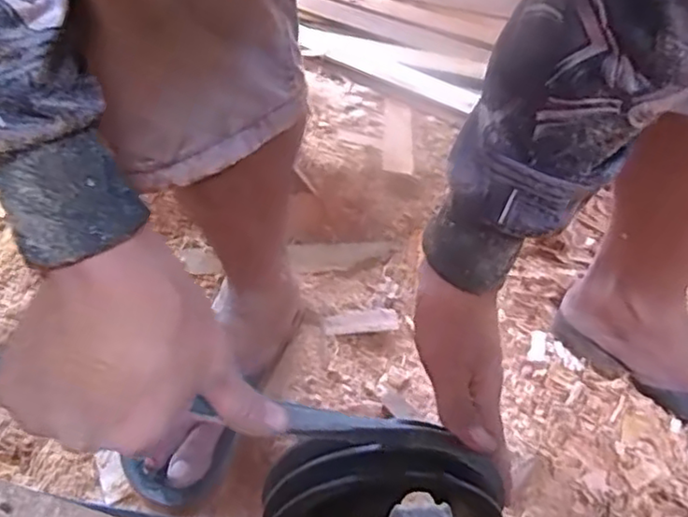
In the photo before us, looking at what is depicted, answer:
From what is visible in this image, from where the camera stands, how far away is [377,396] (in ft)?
2.01

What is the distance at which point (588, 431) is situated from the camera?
563 millimetres

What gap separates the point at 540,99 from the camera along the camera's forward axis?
336 mm

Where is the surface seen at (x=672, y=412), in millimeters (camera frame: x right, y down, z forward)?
(277, 132, 573)

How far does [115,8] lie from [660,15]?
0.773 ft

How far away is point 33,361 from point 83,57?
141 mm

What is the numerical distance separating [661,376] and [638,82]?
0.36 meters

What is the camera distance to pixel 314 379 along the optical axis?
24.10 inches

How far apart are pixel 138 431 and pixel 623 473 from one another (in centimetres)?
42.7

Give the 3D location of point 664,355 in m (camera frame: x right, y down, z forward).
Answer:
(0.280, 0.086, 0.592)

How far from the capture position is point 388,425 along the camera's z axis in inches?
14.20

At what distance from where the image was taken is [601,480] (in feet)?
1.76

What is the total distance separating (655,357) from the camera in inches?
23.48

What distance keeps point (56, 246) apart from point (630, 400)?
1.668ft

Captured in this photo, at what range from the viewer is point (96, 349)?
0.852ft

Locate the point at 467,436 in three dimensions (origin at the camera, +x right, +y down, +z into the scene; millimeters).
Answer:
(71, 104, 381)

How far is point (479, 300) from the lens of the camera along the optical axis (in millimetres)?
411
